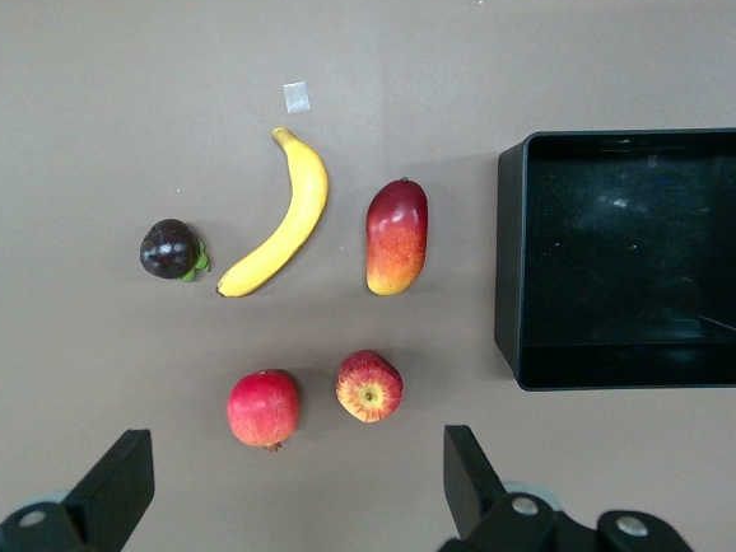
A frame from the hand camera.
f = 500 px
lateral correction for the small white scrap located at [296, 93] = left
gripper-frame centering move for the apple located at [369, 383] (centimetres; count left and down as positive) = [-4.8, 10.1]
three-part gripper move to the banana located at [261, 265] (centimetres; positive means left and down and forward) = [6.4, -1.8, 35.4]
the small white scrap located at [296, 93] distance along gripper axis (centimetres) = 37.7
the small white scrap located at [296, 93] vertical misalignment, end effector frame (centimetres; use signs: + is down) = -19.9
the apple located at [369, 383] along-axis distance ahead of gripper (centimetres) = 33.2
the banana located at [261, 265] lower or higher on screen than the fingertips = higher
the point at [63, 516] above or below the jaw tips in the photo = below
